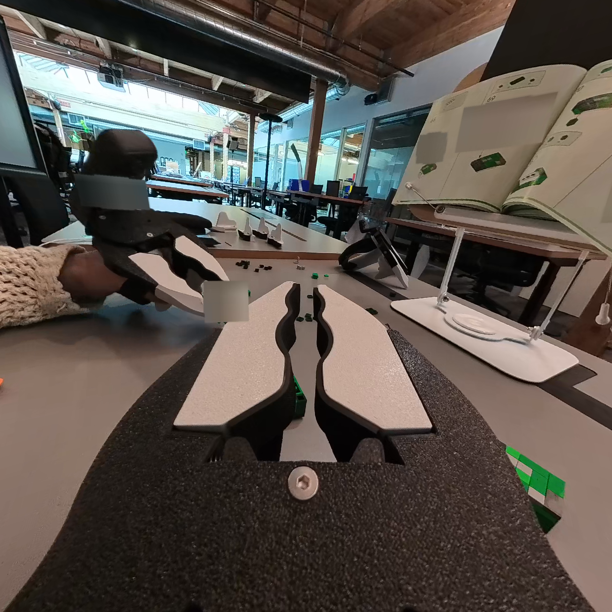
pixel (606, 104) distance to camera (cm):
26
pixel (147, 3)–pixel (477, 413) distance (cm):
523
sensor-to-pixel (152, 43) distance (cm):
373
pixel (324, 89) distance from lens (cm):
470
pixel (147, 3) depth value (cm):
315
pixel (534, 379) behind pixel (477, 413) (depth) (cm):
23
